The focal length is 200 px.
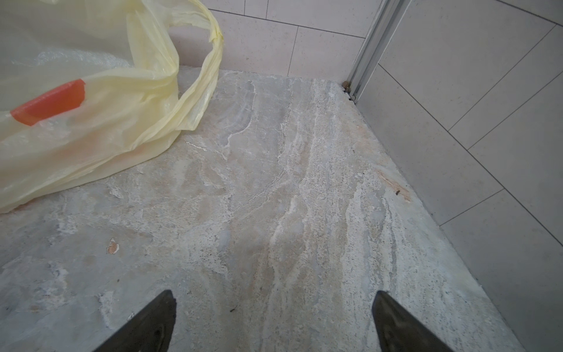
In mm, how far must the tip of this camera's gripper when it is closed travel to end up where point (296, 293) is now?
81

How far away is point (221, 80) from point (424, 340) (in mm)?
374

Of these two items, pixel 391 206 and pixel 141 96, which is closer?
pixel 141 96

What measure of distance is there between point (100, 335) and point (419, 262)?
0.915 feet

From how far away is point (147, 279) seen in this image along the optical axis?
151 millimetres

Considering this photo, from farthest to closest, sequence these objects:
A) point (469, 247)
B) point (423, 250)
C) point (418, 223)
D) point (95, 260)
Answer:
point (469, 247) → point (418, 223) → point (423, 250) → point (95, 260)

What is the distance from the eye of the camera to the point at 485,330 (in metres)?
0.180

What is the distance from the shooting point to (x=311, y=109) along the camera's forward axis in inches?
13.44

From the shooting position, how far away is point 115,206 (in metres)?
0.179

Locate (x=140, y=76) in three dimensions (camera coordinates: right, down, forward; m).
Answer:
(-0.117, -0.091, 0.175)

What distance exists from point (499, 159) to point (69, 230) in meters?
0.453

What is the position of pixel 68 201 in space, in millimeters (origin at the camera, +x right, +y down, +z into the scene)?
(-179, 12, 173)

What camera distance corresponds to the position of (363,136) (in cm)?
32.4

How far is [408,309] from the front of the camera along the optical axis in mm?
177

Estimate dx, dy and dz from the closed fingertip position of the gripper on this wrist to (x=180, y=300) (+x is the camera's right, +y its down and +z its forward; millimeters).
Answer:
(-70, 29, 52)

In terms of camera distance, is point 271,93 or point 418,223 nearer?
point 418,223

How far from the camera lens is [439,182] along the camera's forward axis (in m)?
0.304

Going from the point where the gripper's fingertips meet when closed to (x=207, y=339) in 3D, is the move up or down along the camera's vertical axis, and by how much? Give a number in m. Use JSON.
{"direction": "down", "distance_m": 0.049}

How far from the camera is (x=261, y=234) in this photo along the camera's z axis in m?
0.190

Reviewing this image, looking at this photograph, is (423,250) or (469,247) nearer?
(423,250)

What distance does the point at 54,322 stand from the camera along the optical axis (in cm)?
12.7

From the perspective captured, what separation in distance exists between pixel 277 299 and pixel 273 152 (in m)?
0.160

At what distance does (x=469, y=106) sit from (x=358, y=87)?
221mm

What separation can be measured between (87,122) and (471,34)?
45.1cm

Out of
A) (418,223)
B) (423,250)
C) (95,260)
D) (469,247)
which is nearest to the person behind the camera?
(95,260)

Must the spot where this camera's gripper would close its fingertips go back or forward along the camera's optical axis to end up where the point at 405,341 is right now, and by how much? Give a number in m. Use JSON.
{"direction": "back", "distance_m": 0.025}

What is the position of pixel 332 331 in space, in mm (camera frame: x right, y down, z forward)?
(47, 107, 155)
